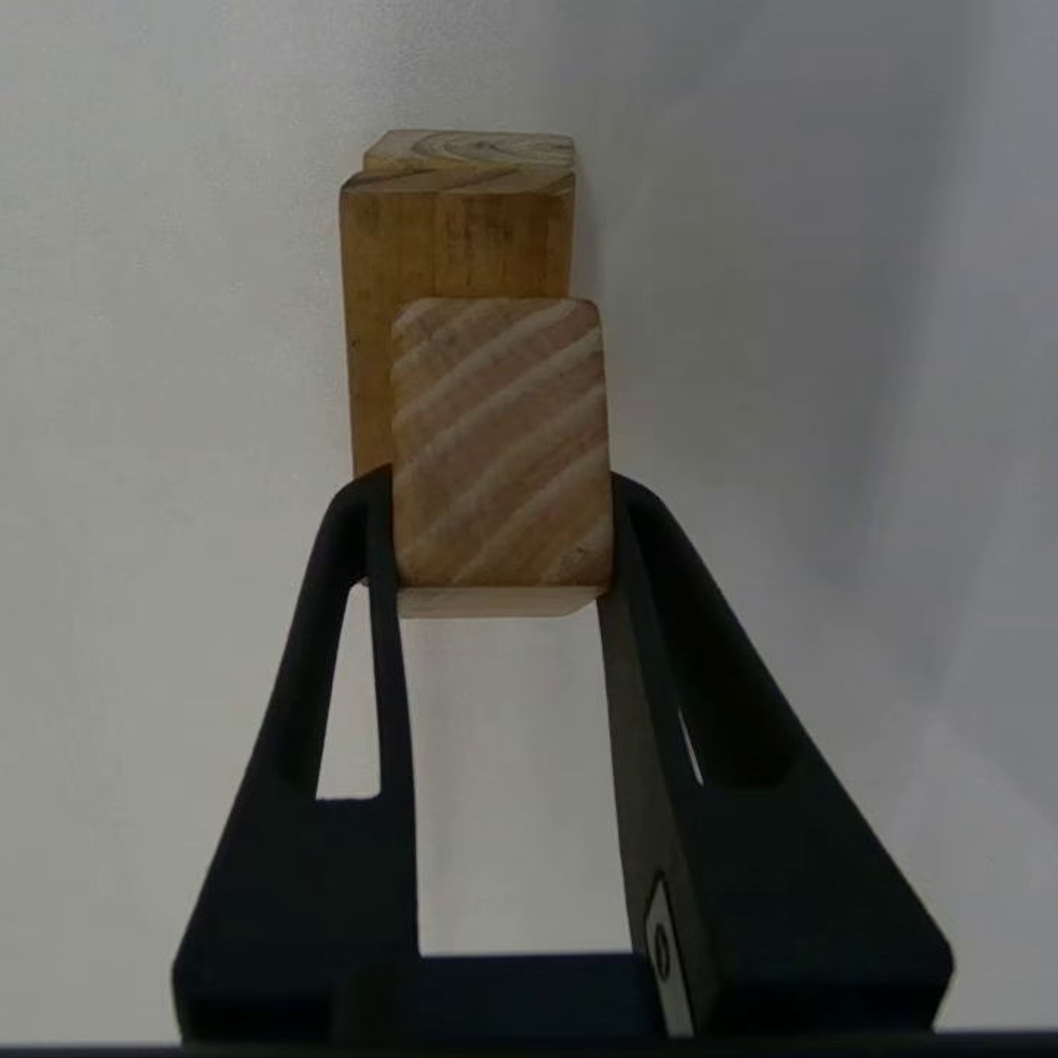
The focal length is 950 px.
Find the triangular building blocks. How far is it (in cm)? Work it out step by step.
Pixel: (498, 426)
Opposite edges: (495, 297), (503, 595)
Apparent span = √((503 - 495)² + (595 - 297)²) = 298 px
Real span ≈ 3.2 cm
Depth = focal length · real span / apparent span = 950 · 3.2 / 298 = 10.2 cm
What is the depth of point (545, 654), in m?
0.201
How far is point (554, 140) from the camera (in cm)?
14.5
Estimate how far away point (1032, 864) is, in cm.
21.7
